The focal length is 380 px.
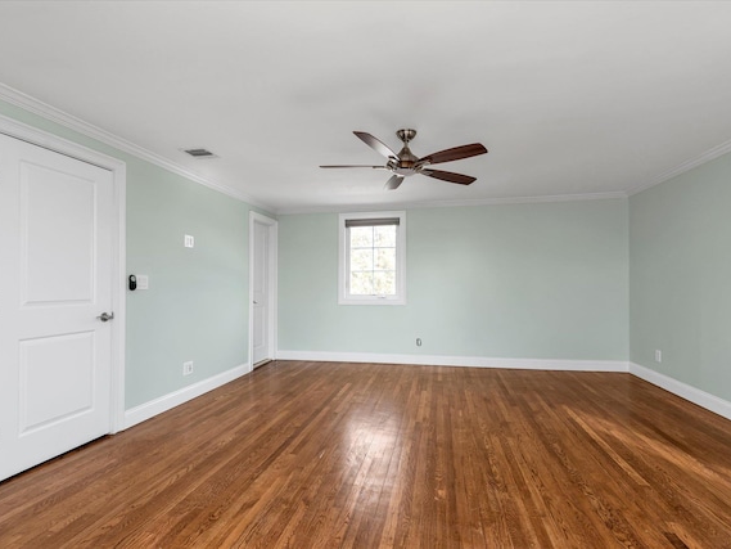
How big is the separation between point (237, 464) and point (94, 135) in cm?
270

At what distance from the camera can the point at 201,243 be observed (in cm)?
428

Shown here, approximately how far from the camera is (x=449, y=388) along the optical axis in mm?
4392

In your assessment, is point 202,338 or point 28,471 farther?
point 202,338

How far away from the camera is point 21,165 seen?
2517 mm

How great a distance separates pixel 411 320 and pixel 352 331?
0.93m

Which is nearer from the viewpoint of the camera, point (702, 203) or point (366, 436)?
point (366, 436)

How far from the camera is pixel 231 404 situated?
154 inches

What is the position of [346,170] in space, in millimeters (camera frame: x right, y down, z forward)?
(-195, -1081, 3966)

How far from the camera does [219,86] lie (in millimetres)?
2344

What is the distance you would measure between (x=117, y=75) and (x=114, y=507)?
7.93 feet

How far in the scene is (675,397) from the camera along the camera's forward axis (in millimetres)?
3948

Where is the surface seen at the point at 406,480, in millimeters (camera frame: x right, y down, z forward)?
(257, 1269, 2349)

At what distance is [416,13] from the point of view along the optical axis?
1669mm

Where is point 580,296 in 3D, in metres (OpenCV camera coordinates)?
(2.98, 0.30, 5.22)

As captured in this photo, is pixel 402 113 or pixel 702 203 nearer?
pixel 402 113

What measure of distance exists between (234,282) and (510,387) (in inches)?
143

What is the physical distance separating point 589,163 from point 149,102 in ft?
12.9

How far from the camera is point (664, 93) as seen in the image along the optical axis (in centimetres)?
238

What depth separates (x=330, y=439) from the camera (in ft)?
9.80

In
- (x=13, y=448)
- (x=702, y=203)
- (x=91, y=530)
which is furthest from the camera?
(x=702, y=203)

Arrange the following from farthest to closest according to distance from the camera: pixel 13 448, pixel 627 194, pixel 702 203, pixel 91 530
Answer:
pixel 627 194
pixel 702 203
pixel 13 448
pixel 91 530

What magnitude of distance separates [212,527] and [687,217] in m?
4.92
